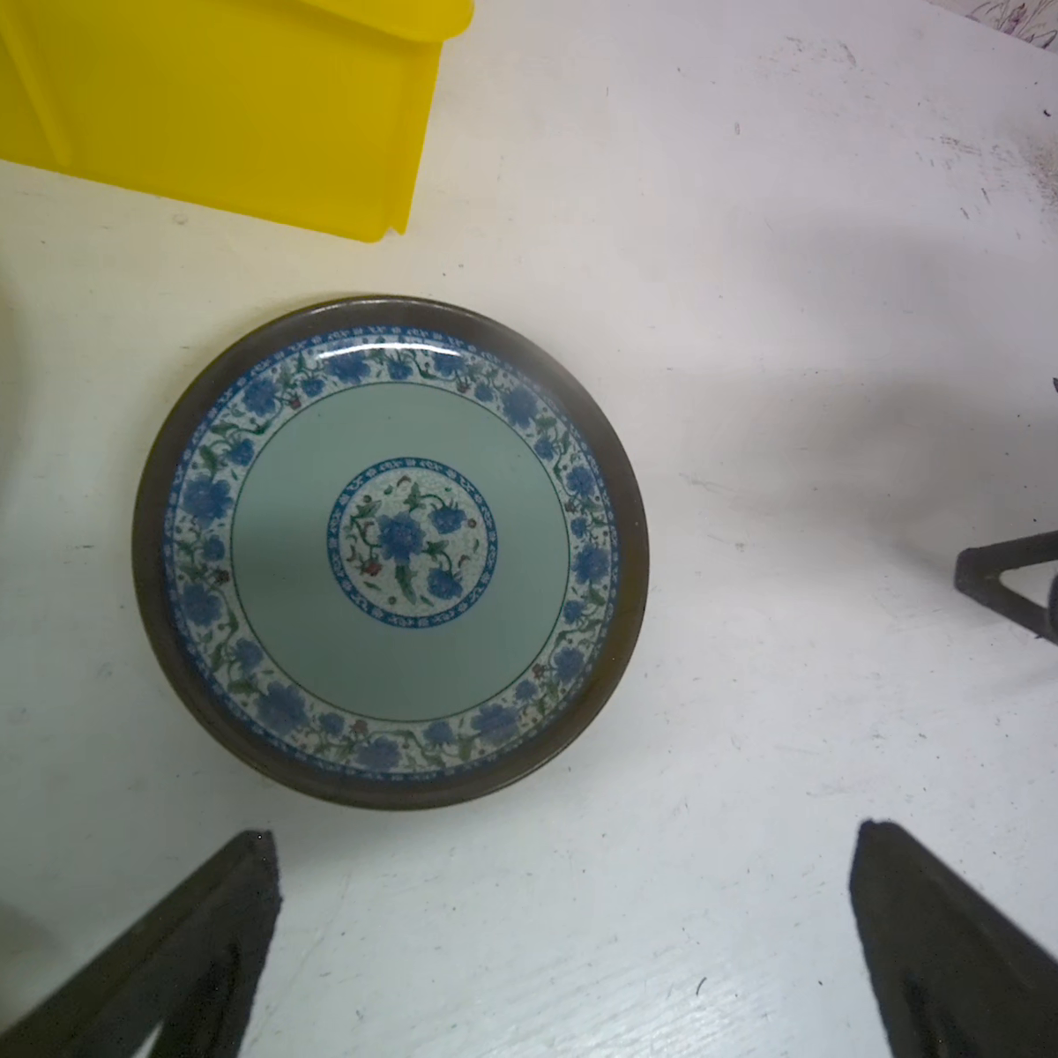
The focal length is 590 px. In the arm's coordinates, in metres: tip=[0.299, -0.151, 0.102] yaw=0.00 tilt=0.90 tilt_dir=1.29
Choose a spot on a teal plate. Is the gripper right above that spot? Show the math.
Teal plate: at (390, 548)
Spot straight below the gripper: (461, 826)
Gap right in the image ≈ -0.028 m
Gap up in the image ≈ 0.076 m
Image right, in the arm's axes = (cos(yaw), sin(yaw)) = (cos(0.00), sin(0.00)) = (1.000, 0.000)
Image up, in the arm's axes = (-sin(yaw), cos(yaw)) = (0.000, 1.000)
Move = gap right · image right + gap up · image up = -0.028 · (1.000, 0.000) + 0.076 · (0.000, 1.000) = (-0.028, 0.076) m
Target = tip + move = (0.299, -0.151) + (-0.028, 0.076) = (0.271, -0.075) m
Length of the move = √((-0.028)² + 0.076²) = 0.081 m
Lined up (within 0.02 m)? 0.081 ≥ 0.02, so no
